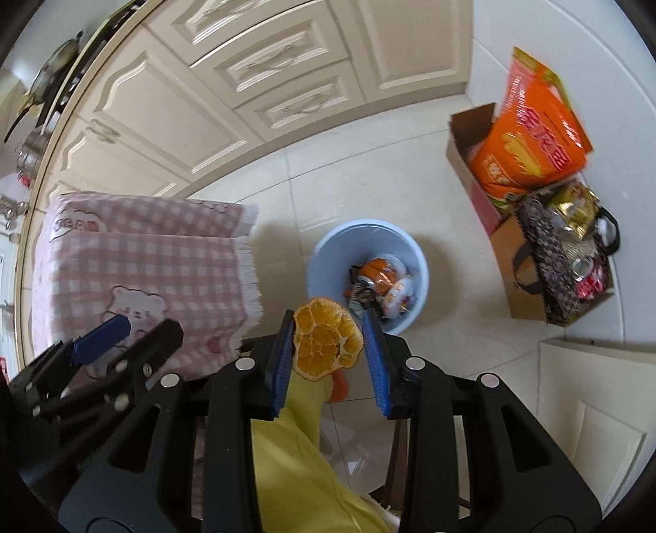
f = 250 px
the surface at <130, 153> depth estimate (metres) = 0.685
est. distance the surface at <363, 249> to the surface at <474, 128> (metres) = 0.513
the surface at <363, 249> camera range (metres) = 0.641
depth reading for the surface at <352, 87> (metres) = 0.704
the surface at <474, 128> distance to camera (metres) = 0.606
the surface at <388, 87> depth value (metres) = 0.714
